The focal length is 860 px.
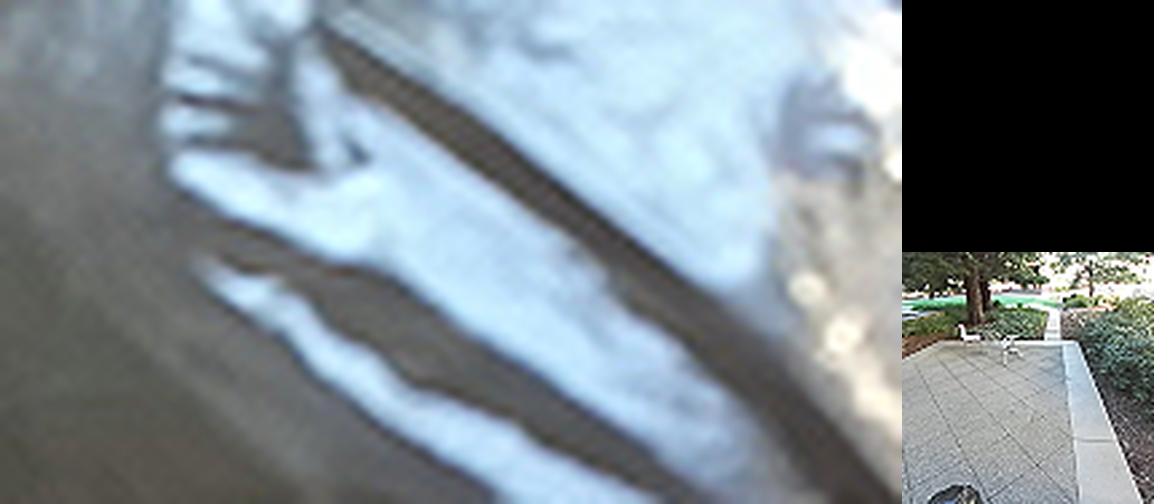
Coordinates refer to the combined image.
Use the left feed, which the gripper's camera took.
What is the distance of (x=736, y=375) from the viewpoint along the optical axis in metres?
0.109

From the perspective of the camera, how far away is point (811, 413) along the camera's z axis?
0.110 m

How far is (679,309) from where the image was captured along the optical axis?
10.9 cm

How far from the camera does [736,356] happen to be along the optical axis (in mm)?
109

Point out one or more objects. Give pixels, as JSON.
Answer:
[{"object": "black trash bag", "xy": [23, 318]}]

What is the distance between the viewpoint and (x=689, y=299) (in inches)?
4.30

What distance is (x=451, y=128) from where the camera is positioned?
0.113m

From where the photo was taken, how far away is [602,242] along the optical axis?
0.358 feet
